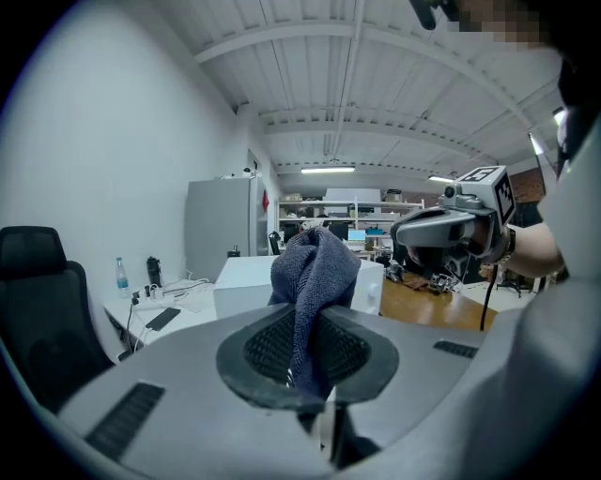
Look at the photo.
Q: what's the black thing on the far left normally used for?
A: it's an office chair, so it's for sitting on, usually at a desk.
Q: What's the z-distance of the spot at pixel (406, 127) from the camera? In meters, please. Leave out the unit.
A: 1.77
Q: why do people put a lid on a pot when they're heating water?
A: the lid keeps heat and steam in, so the water boils faster.
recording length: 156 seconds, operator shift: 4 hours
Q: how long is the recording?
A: 156 seconds
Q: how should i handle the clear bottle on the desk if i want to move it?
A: hold it gently around the middle and keep it upright so it doesn't get squashed or spill.
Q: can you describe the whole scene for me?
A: it's a bright workshop or office with white walls, a white ribbed ceiling and shelves at the back. in front, a gripper with dark pads is holding a bluish-grey cloth. there's a black chair and a white desk on the left, and a person's arm with a device on the hand on the right.
